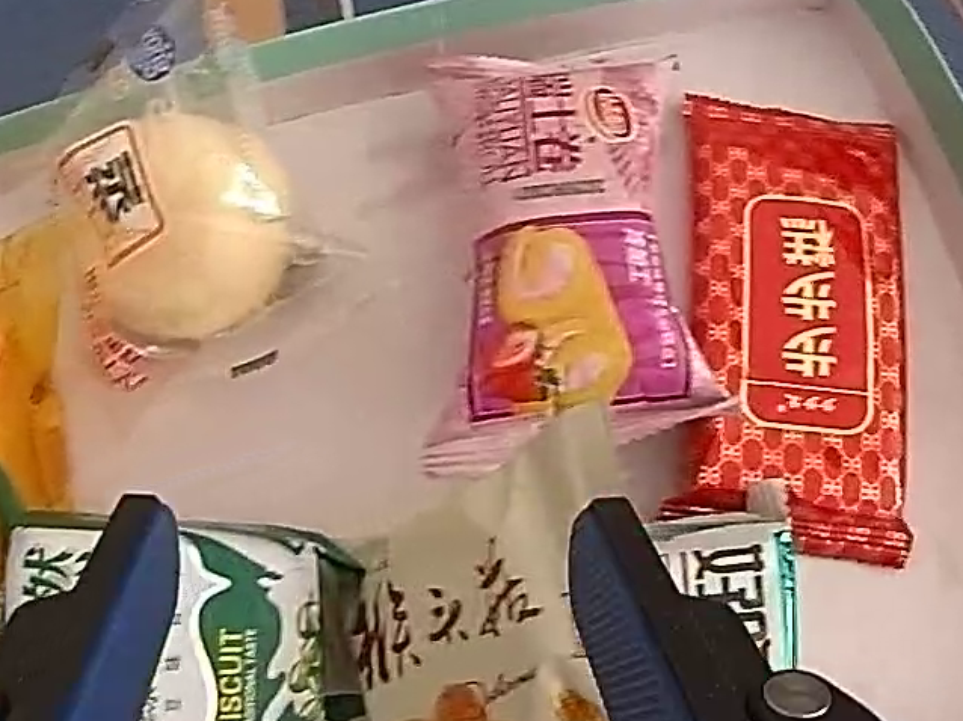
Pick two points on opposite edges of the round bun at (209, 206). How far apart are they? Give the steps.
Real size ~ 5.2 cm
Edge pixels: (176, 342), (230, 124)
Size in the image = sqrt((230 - 176)**2 + (342 - 124)**2) = 225 px
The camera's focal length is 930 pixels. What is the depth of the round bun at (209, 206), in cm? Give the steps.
Distance from the camera = focal length * real size / size in the image = 930 * 5.2 / 225 = 21.5 cm
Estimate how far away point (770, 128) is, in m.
0.23
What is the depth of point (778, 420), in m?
0.19
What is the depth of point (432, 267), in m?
0.23
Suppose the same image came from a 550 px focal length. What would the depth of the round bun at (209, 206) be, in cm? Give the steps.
Distance from the camera = focal length * real size / size in the image = 550 * 5.2 / 225 = 12.7 cm
